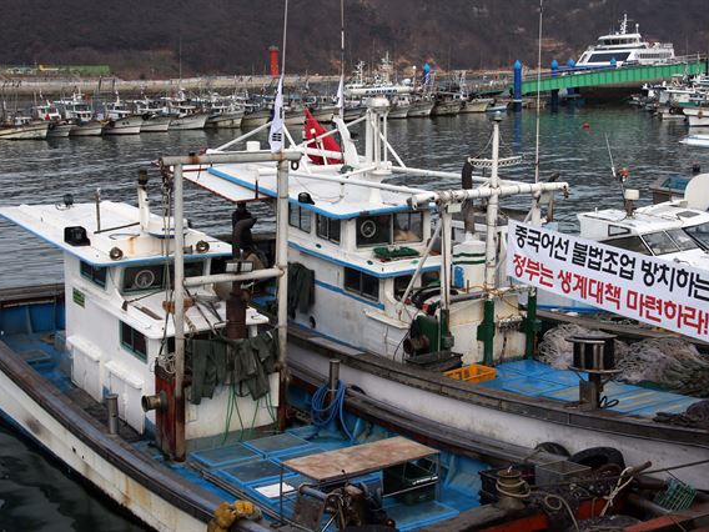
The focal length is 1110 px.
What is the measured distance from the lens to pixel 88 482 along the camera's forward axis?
15.3 m

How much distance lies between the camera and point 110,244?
15656mm

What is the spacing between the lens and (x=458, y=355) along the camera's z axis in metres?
15.6

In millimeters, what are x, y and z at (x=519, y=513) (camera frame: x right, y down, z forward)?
(1681, 2518, 11266)

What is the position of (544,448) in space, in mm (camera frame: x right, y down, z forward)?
(2296, 2206, 13373)

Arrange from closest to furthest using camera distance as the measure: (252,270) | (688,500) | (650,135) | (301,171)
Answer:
(688,500) < (252,270) < (301,171) < (650,135)

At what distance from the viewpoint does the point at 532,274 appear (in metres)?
14.3

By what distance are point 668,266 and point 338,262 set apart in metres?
5.68

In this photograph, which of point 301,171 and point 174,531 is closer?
point 174,531

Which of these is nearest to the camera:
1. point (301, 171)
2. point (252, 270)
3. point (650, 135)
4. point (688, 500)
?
point (688, 500)

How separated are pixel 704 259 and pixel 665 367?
313 inches

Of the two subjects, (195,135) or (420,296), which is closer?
(420,296)

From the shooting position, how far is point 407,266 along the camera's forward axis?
643 inches

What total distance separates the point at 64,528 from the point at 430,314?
582 cm

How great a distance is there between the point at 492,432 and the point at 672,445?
2.44 meters

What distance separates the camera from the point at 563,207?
4184cm

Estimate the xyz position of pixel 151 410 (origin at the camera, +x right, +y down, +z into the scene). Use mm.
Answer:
(-2610, 1855, 14285)

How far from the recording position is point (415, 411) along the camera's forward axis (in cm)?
1493

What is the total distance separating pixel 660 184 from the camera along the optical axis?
33.5 meters

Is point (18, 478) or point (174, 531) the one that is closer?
point (174, 531)

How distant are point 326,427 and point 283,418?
604mm

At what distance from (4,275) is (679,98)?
196ft

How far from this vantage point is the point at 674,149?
207ft
